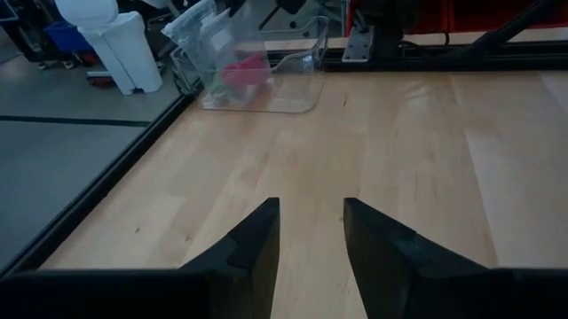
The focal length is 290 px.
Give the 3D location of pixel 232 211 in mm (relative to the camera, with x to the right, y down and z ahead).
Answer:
(-65, 60, 349)

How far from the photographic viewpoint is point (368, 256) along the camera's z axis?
0.081 m

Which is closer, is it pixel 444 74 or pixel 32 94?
pixel 444 74

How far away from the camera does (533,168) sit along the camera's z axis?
329 millimetres

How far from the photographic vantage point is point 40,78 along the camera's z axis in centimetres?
310.0

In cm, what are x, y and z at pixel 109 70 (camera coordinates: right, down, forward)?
(-141.7, -73.7, 228.8)

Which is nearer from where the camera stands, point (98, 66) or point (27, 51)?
point (98, 66)

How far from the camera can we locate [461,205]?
1.008 feet

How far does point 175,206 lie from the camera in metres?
0.369

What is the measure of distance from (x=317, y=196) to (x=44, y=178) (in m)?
2.080

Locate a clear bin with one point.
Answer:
[297, 84]

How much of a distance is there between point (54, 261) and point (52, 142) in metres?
2.268

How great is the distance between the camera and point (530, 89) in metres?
0.441

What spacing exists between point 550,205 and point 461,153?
0.334ft

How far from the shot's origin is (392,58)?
0.535m

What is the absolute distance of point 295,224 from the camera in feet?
1.053

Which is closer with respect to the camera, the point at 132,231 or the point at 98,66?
the point at 132,231

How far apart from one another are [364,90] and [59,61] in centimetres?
387.7
